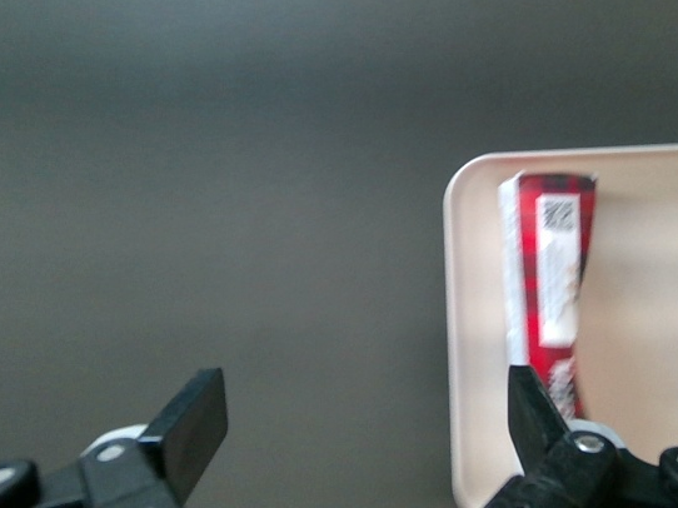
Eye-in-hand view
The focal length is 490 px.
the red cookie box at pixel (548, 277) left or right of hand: Right.
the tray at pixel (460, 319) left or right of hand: Right.
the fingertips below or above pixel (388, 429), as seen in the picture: Above.
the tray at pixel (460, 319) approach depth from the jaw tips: 17.9 centimeters.
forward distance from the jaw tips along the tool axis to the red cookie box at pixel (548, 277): 8.2 centimeters.
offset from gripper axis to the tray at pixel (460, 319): Right by 5.8 centimeters and down by 5.4 centimeters.
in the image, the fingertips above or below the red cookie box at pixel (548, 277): Below.
